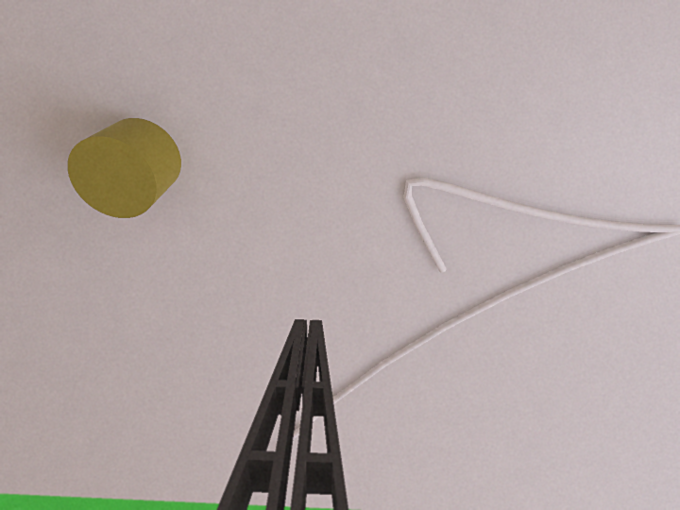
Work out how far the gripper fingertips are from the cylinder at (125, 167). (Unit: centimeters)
I'd put it at 9.6 cm.
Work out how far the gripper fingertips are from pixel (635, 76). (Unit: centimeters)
I'd put it at 16.3 cm.
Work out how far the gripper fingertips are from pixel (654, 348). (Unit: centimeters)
I'd put it at 22.2 cm.
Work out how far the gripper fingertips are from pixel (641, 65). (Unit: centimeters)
I'd put it at 16.6 cm.
